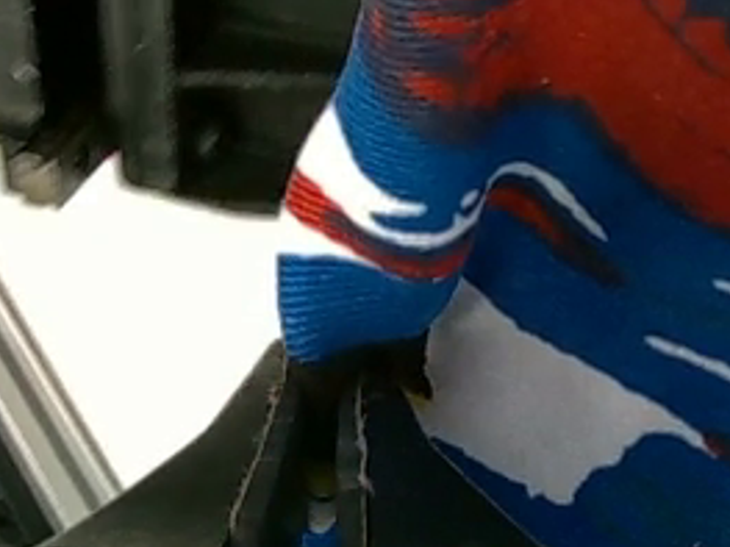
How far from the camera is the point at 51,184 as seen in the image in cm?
16.4

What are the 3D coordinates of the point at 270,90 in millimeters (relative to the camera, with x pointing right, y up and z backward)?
(-15, 29, -170)

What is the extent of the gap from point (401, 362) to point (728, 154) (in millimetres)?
47

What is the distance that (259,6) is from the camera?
0.167 meters

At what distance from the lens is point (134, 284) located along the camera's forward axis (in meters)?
0.311

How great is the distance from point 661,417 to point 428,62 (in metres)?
0.060

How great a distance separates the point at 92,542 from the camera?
3.16 inches

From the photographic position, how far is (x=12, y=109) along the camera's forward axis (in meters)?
0.160

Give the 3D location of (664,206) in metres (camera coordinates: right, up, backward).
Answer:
(0.038, 0.008, -0.137)

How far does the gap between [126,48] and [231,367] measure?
0.452ft

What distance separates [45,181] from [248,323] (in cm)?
11.8

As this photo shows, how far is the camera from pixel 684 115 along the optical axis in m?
0.129

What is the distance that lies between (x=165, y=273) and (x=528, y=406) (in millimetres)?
169

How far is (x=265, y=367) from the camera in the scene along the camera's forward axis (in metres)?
0.133

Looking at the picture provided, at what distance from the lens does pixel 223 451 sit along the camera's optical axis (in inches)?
4.02

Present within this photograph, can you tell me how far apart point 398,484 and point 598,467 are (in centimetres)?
6.3

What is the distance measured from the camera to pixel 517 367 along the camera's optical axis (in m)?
0.149

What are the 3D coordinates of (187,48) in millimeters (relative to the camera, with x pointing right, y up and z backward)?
(-27, 34, -163)
